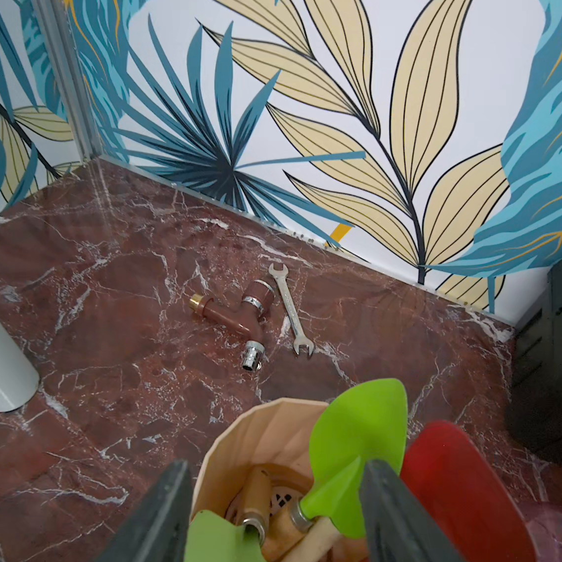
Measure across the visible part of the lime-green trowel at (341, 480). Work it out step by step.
Actual size ≈ 13.4 cm
Endpoints: (305, 559), (388, 378)
Apparent size = √((388 - 305)² + (559 - 378)²) = 199 px
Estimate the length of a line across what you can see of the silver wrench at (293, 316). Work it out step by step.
Actual size ≈ 12.4 cm
Endpoints: (278, 269), (306, 353)
Apparent size = √((306 - 278)² + (353 - 269)²) = 89 px
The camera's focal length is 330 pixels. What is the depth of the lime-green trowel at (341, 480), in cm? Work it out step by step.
Distance from the camera = focal length · actual size / apparent size = 330 · 13.4 / 199 = 22.2 cm
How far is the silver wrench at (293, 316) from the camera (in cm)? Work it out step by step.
Distance from the camera = focal length · actual size / apparent size = 330 · 12.4 / 89 = 46.0 cm
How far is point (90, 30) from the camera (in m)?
0.525
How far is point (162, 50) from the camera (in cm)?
49.5
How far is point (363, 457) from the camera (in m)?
0.220
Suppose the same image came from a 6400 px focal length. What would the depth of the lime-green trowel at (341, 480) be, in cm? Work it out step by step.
Distance from the camera = focal length · actual size / apparent size = 6400 · 13.4 / 199 = 431.0 cm
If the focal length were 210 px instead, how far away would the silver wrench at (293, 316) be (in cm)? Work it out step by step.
Distance from the camera = focal length · actual size / apparent size = 210 · 12.4 / 89 = 29.3 cm
